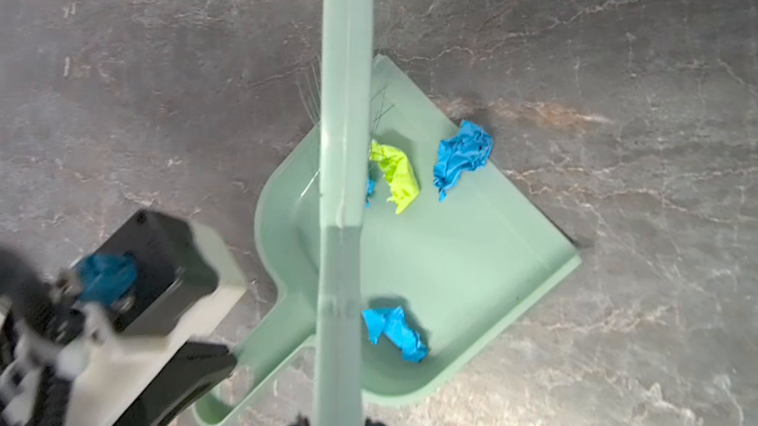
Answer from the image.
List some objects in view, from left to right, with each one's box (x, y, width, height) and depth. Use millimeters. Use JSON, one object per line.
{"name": "blue crumpled paper", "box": [75, 254, 62, 53], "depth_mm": 163}
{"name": "blue crumpled paper", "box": [363, 307, 65, 55], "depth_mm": 287}
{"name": "yellow crumpled paper", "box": [370, 141, 50, 74], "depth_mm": 290}
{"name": "blue crumpled paper", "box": [433, 120, 61, 81], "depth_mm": 269}

